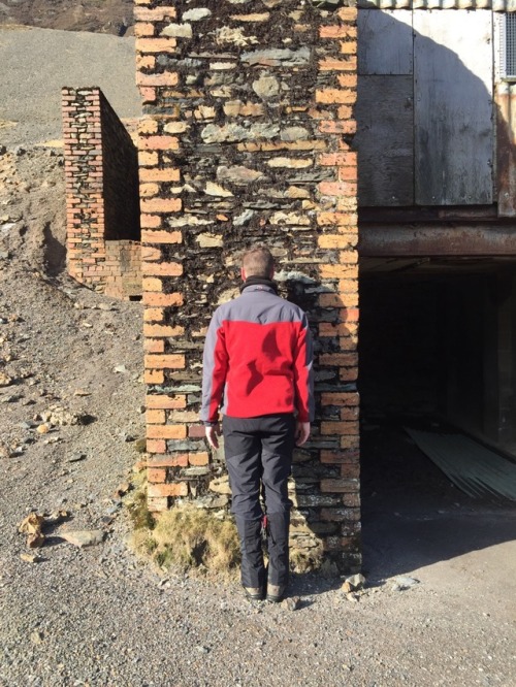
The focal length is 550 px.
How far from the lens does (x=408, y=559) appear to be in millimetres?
3600

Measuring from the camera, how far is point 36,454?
4562mm

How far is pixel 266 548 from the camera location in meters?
3.28

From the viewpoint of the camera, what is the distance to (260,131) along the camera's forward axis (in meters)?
3.34

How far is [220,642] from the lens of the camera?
2.66 meters

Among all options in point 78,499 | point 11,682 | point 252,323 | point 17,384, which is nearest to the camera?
point 11,682

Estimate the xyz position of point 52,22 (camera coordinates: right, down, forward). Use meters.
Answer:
(-13.69, -21.38, 36.88)

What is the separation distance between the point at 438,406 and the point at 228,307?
771cm

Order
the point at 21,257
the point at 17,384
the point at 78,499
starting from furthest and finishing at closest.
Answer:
the point at 21,257 > the point at 17,384 > the point at 78,499

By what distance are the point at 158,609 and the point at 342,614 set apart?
97 cm

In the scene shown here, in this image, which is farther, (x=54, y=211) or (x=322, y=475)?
(x=54, y=211)

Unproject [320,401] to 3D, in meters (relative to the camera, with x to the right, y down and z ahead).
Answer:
(0.38, 0.36, 3.41)

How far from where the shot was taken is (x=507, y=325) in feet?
23.3

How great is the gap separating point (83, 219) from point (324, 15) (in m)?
5.46

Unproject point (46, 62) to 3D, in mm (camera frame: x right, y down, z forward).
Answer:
(-9016, -12013, 23688)

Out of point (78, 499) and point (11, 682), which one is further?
point (78, 499)

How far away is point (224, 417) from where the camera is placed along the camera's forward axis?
3.02 metres

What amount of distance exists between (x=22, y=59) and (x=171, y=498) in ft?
85.8

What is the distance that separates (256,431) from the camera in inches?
116

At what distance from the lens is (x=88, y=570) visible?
10.4ft

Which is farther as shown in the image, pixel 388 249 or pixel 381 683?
pixel 388 249

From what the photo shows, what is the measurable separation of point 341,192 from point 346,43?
87 cm

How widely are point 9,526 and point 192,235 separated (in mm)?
2203
